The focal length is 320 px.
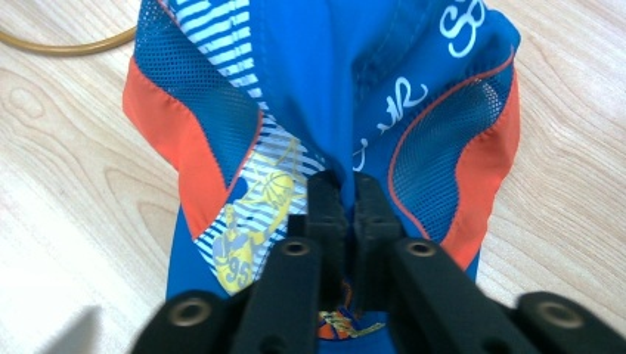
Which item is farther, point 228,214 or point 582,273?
point 582,273

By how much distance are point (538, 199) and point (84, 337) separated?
25.7 cm

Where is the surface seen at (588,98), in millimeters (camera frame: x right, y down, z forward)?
(163, -46, 188)

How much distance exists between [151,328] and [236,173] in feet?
0.306

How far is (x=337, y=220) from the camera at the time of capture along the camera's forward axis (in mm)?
81

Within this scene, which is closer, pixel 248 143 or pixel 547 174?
pixel 248 143

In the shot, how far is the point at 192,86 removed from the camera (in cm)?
13.7

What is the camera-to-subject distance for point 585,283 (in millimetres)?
173

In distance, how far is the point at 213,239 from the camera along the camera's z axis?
150mm

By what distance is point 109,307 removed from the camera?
169 millimetres

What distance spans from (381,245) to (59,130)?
0.658ft

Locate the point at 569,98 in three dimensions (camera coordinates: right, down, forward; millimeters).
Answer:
(152, -46, 188)

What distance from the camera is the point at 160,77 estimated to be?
0.448ft

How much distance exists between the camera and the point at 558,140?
185mm

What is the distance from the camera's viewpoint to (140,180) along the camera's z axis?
180 millimetres

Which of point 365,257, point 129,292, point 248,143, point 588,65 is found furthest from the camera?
point 588,65

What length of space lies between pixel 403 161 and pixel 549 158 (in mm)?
109
